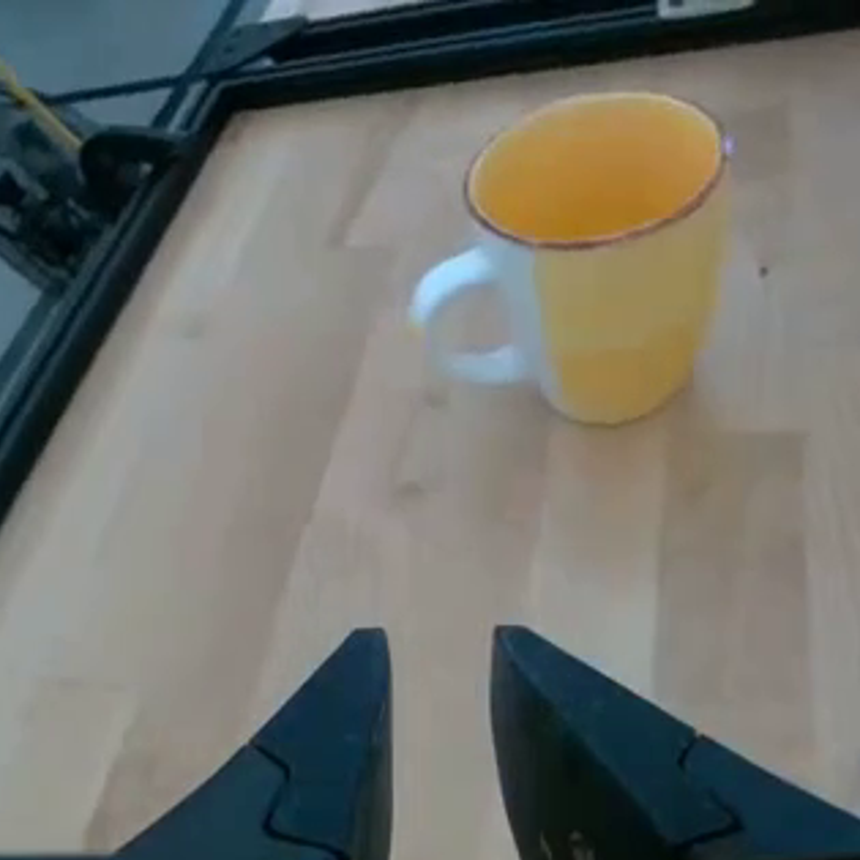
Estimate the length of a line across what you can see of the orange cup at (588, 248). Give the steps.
Physical size ≈ 10.8 cm
Edge pixels: (533, 380), (653, 93)
Apparent size = √((653 − 533)² + (380 − 93)²) = 311 px
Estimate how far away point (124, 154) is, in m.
0.571
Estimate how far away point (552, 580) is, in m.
0.324
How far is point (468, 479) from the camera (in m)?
0.363
